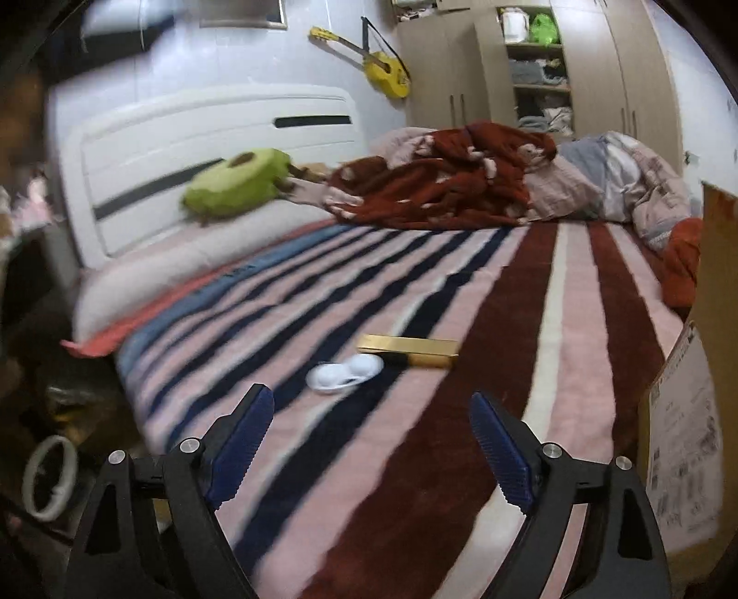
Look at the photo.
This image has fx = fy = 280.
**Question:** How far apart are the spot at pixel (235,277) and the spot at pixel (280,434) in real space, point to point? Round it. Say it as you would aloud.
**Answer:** fifteen inches

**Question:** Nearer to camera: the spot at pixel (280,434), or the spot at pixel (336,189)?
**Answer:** the spot at pixel (280,434)

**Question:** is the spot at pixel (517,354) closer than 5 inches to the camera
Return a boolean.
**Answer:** false

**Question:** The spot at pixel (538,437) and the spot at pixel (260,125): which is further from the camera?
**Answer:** the spot at pixel (260,125)

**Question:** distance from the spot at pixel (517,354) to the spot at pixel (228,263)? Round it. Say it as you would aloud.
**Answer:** twenty-two inches

